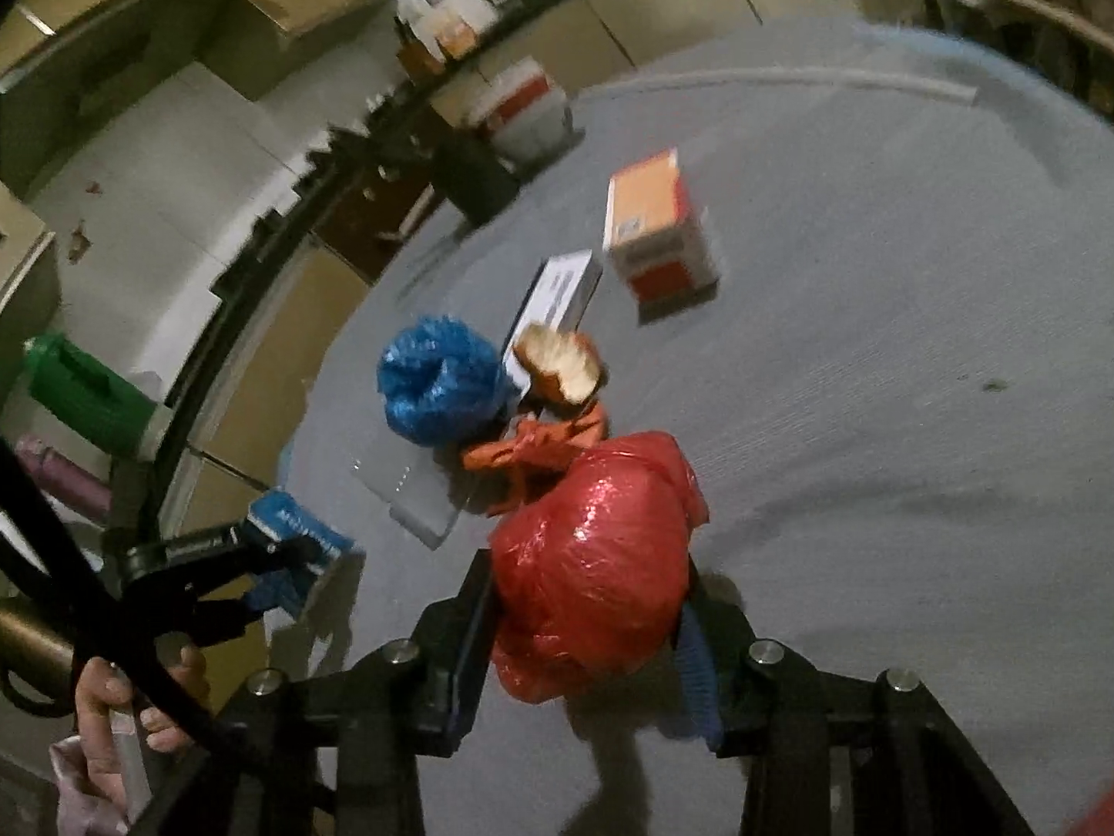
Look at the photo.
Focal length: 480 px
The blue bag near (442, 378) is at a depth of 9 inches.
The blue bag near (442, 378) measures 3 inches across.
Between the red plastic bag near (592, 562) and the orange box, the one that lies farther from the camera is the orange box.
